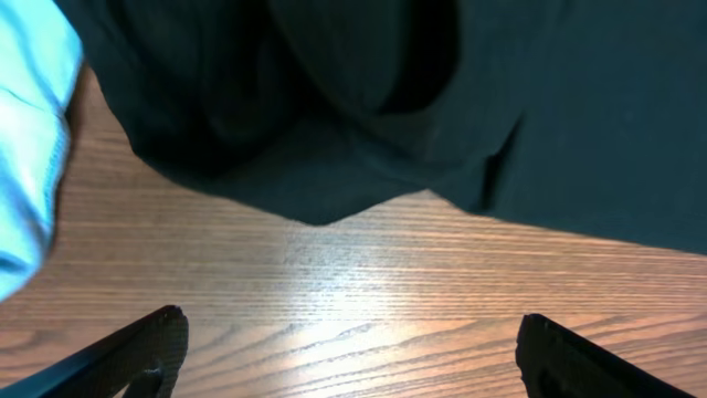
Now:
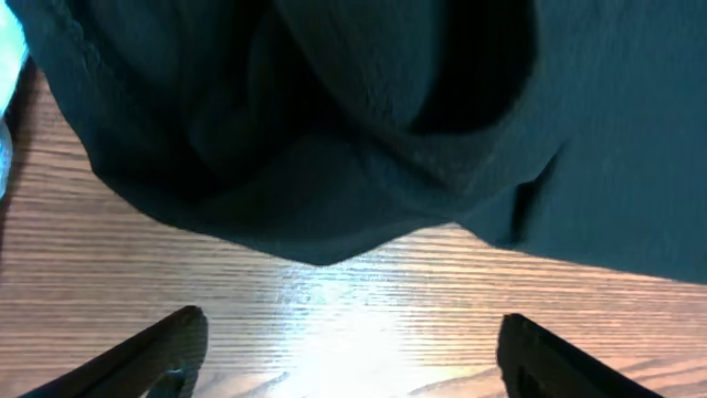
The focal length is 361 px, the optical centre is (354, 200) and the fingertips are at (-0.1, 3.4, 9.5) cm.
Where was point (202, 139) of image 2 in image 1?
[221, 124]
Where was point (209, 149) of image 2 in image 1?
[226, 132]
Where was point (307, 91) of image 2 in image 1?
[304, 86]
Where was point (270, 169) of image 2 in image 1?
[275, 150]
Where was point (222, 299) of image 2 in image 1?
[237, 261]
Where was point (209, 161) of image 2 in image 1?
[226, 144]
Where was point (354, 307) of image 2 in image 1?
[349, 268]
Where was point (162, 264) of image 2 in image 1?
[188, 231]
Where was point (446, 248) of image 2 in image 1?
[427, 216]
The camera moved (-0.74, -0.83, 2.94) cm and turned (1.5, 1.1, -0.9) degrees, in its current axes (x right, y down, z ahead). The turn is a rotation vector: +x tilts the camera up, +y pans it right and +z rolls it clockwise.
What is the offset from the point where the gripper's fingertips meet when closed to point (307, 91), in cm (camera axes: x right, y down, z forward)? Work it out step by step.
Same point in image 1: (304, 86)
Lens distortion: small
With the camera's turn undone = (304, 86) rotated by (-1.5, -1.1, 0.9) degrees = (299, 95)
Disparity in x = 299 - 307 = -8 px, too small to triangulate
Estimated depth: about 12.6 cm
Right of the camera = (x - centre x) * depth / focal length = (307 - 354) * 12.6 / 361 = -1.6 cm
Down from the camera = (y - centre y) * depth / focal length = (91 - 200) * 12.6 / 361 = -3.8 cm
Offset = (right, down, depth) - fingertips = (-1.6, -3.8, 12.6) - (-0.1, 3.4, 9.5) = (-1.5, -7.2, 3.1) cm
Between the fingers? no
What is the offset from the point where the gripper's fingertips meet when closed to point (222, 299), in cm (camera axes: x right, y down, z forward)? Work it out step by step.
Same point in image 1: (237, 261)
Lens distortion: small
With the camera's turn undone = (237, 261) rotated by (-1.5, -1.1, 0.9) degrees = (228, 269)
Disparity in y = 269 - 299 = -30 px
Pixels from centre = 269 - 200 = 69 px
Depth = (focal length * move down - pixels from centre * move ahead) / disparity = (361 * (-0.83) - 69 * 2.94) / (-30) = (-299.63 - 202.86) / (-30) = -502.49 / (-30) = 16.7 cm
Right of the camera = (x - centre x) * depth / focal length = (222 - 354) * 16.7 / 361 = -6.1 cm
Down from the camera = (y - centre y) * depth / focal length = (299 - 200) * 16.7 / 361 = 4.6 cm
Offset = (right, down, depth) - fingertips = (-6.1, 4.6, 16.7) - (-0.1, 3.4, 9.5) = (-6.0, 1.2, 7.2) cm
Between the fingers? no
